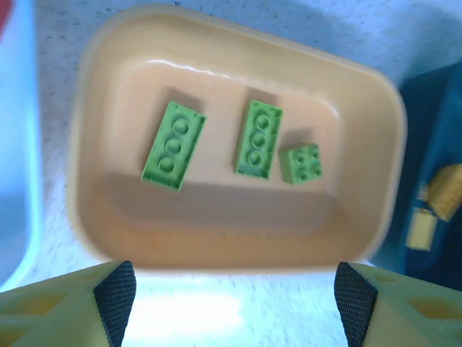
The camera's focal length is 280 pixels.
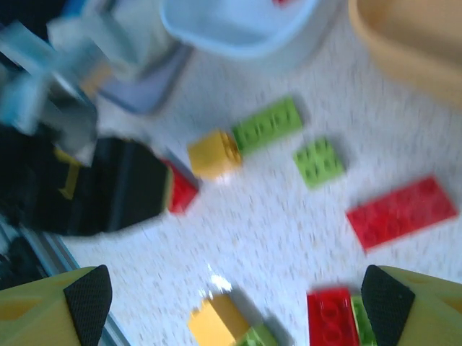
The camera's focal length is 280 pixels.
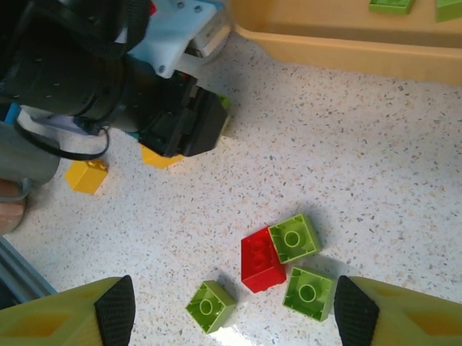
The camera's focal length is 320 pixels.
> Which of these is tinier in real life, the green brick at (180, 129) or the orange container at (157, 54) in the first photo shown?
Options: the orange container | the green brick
the green brick
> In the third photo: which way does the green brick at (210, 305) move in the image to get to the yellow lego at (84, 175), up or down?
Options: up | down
up
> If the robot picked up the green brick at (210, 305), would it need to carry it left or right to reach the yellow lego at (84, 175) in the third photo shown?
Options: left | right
left
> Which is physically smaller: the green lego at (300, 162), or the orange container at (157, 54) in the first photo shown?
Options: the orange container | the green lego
the green lego
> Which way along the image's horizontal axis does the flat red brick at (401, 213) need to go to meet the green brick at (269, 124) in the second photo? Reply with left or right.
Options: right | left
left
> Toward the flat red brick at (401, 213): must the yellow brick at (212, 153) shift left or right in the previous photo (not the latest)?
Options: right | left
right
